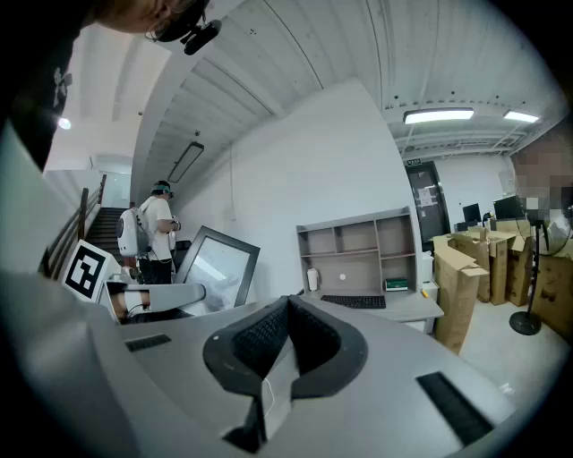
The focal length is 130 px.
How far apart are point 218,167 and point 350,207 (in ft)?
7.07

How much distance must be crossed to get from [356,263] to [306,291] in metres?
0.50

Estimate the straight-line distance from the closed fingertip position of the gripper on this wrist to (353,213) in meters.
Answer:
1.11

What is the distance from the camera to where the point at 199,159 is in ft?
6.84

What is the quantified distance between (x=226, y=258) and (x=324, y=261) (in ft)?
3.52

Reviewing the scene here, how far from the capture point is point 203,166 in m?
2.33

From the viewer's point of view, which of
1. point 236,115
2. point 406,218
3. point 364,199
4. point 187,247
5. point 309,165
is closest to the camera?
point 406,218

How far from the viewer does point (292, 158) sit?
1.34m

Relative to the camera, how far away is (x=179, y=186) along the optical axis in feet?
9.07

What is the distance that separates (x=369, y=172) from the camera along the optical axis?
98.2 cm

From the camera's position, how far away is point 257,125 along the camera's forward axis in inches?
64.45

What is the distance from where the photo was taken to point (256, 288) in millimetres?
1564

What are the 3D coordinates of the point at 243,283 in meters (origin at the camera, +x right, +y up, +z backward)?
(-0.075, -0.093, -0.215)

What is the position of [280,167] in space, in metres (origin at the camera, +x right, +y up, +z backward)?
(-0.081, 0.678, -1.418)

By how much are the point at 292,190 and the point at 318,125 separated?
76.4 centimetres

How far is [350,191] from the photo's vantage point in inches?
41.91

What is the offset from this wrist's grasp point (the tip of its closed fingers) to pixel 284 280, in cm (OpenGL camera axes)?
(-3.3, -49.2, -126.2)

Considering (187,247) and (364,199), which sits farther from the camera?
(187,247)

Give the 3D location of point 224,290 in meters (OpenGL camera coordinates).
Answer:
(-0.102, -0.099, -0.193)

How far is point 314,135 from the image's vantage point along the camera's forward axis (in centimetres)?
121.9

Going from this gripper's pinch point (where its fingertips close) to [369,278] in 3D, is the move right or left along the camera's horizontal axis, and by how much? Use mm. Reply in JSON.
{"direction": "right", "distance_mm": 672}

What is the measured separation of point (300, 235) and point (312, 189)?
1.490ft

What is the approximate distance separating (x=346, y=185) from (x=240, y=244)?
1.10 meters

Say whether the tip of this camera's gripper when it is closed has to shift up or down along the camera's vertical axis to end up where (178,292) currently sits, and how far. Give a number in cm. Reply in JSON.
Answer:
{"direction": "down", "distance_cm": 3.1}

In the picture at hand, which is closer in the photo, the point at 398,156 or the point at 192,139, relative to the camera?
the point at 398,156

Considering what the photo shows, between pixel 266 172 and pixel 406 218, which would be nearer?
pixel 406 218

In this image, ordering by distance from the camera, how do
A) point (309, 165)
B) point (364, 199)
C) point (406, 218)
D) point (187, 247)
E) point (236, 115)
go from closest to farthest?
point (406, 218) → point (364, 199) → point (309, 165) → point (236, 115) → point (187, 247)
